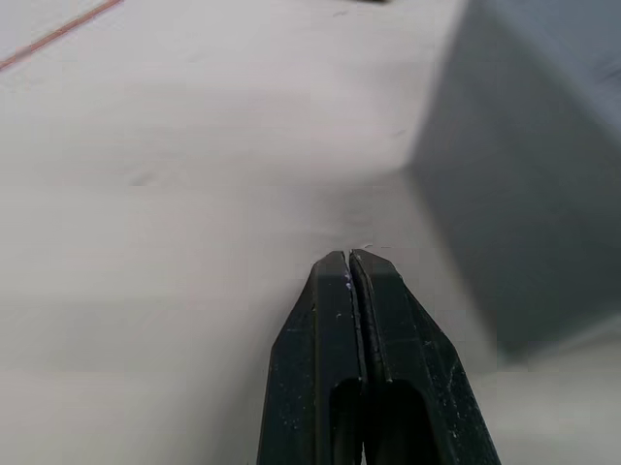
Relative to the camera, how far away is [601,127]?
2.49 inches

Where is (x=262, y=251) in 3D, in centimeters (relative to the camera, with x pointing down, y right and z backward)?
(0.5, -1.3, -10.3)

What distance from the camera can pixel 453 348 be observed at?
0.213ft

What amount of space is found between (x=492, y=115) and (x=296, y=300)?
0.199ft

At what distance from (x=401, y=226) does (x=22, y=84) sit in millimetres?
144

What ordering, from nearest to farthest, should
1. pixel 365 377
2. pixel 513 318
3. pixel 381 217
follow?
pixel 365 377 → pixel 513 318 → pixel 381 217

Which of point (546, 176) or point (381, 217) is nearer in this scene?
point (546, 176)

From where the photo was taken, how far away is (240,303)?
0.09 metres

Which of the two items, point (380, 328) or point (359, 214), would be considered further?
point (359, 214)

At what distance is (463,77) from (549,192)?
36 mm

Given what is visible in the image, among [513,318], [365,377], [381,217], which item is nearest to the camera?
[365,377]

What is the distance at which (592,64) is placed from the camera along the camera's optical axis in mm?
68

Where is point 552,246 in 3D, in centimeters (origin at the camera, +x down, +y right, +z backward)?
(0.3, 4.6, -7.2)

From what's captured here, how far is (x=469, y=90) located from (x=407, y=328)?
60mm

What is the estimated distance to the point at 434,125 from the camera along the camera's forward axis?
0.354ft

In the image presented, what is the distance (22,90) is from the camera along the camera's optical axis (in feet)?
0.45

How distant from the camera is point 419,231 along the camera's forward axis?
0.370 ft

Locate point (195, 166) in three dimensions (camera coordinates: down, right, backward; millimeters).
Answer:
(-20, -36, -117)

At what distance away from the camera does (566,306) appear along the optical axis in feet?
0.24

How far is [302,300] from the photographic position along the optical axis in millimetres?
78

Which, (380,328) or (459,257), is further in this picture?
(459,257)

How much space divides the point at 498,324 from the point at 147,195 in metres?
0.10

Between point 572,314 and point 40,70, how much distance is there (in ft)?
0.61
